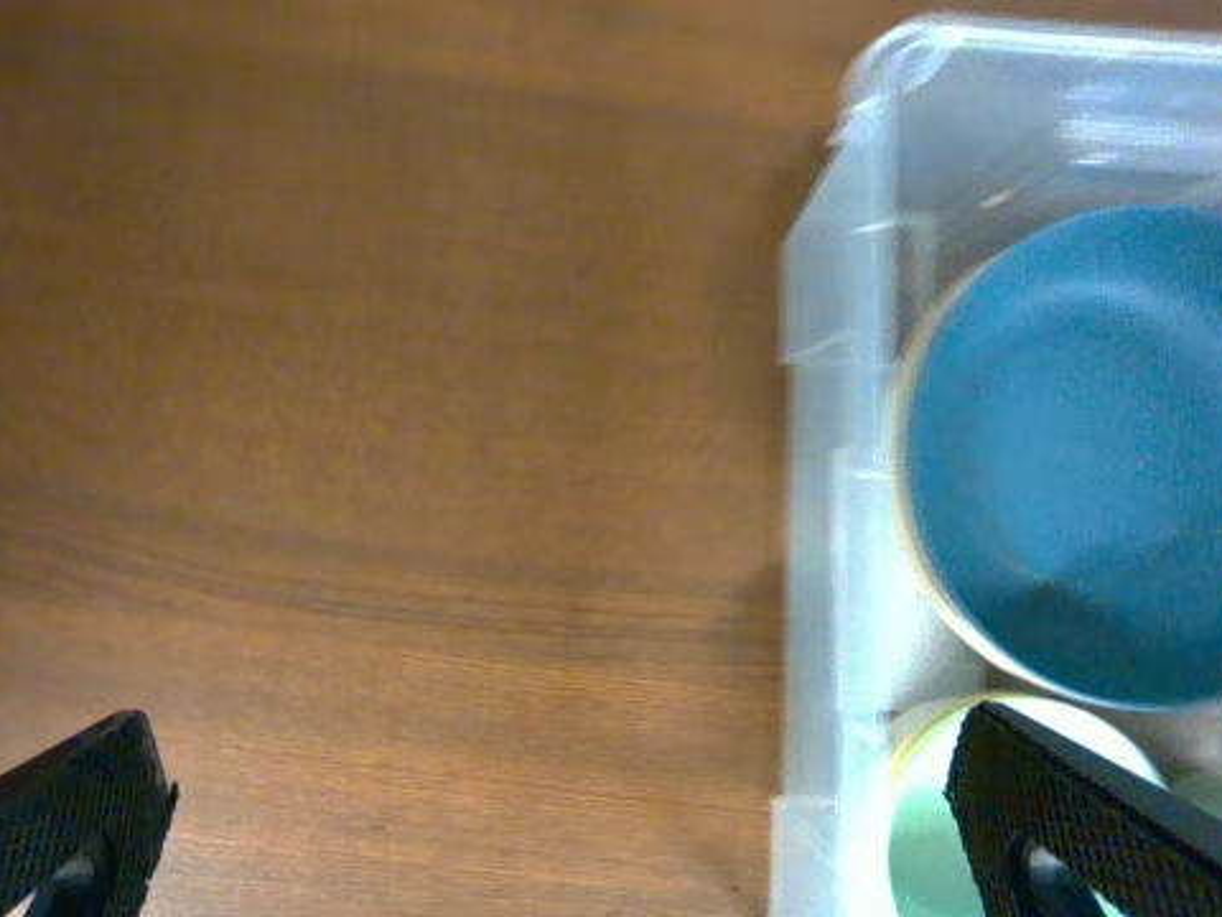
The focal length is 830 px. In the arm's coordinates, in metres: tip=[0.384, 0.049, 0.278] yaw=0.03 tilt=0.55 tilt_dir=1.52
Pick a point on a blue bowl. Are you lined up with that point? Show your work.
Blue bowl: at (1139, 416)
Where the gripper would land: (536, 589)
Gap right in the picture ≈ 0.278 m
Gap up in the picture ≈ 0.082 m
Picture right, in the arm's axes = (cos(yaw), sin(yaw)) = (cos(0.03), sin(0.03)) = (1.000, 0.030)
Picture up, in the arm's axes = (-sin(yaw), cos(yaw)) = (-0.030, 1.000)
Move = gap right × picture right + gap up × picture up = 0.278 × (1.000, 0.030) + 0.082 × (-0.030, 1.000) = (0.276, 0.090) m
Target = tip + move = (0.384, 0.049) + (0.276, 0.090) = (0.660, 0.139) m
Length of the move = √(0.276² + 0.090²) = 0.290 m
Lined up (within 0.02 m)? 0.290 ≥ 0.02, so no
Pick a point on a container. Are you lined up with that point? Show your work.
Container: at (1019, 123)
Where the gripper would land: (536, 589)
Gap right in the picture ≈ 0.185 m
Gap up in the picture ≈ 0.186 m
Picture right, in the arm's axes = (cos(yaw), sin(yaw)) = (cos(0.03), sin(0.03)) = (1.000, 0.030)
Picture up, in the arm's axes = (-sin(yaw), cos(yaw)) = (-0.030, 1.000)
Move = gap right × picture right + gap up × picture up = 0.185 × (1.000, 0.030) + 0.186 × (-0.030, 1.000) = (0.179, 0.192) m
Target = tip + move = (0.384, 0.049) + (0.179, 0.192) = (0.563, 0.241) m
Length of the move = √(0.179² + 0.192²) = 0.262 m
Lined up (within 0.02 m)? 0.262 ≥ 0.02, so no
